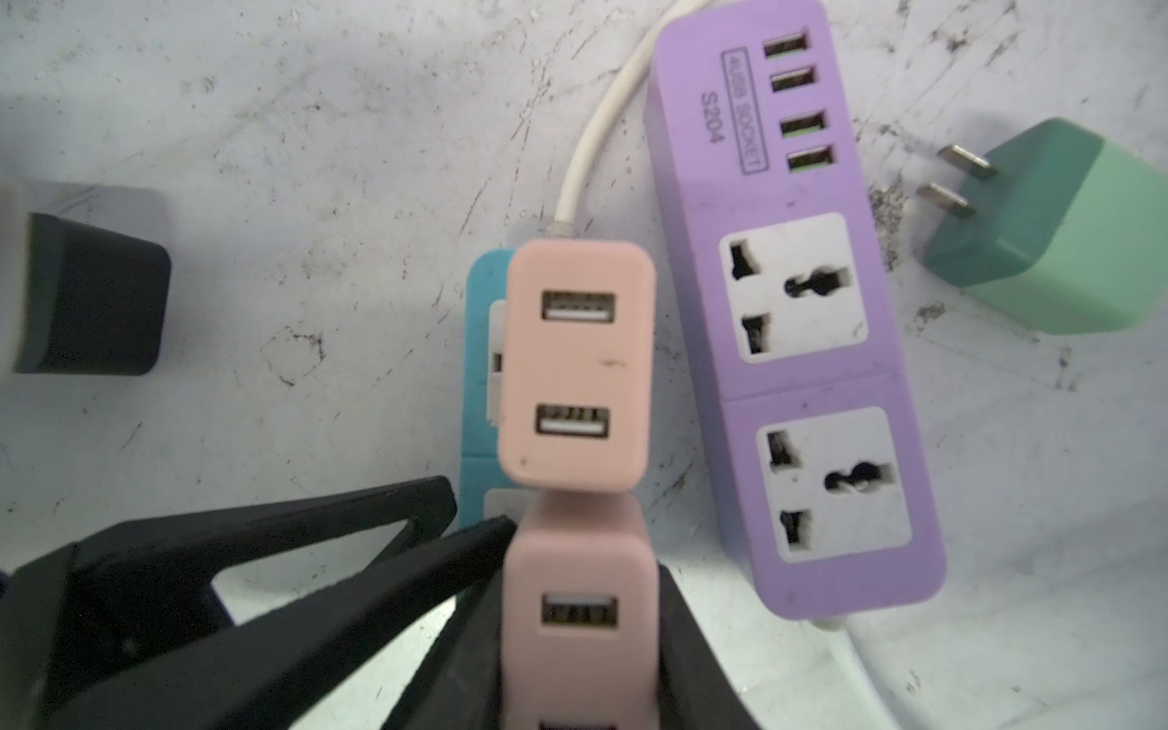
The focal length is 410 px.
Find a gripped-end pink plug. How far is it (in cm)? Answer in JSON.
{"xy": [578, 613], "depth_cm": 6.8}
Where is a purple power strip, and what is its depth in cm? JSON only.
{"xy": [796, 317], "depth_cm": 11.1}
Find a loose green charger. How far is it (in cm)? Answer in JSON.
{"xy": [1050, 233], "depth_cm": 11.0}
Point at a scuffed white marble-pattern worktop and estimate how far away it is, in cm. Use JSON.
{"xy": [253, 126], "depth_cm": 16.1}
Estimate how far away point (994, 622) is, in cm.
13.0
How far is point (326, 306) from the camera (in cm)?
15.5
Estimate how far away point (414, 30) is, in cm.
15.7
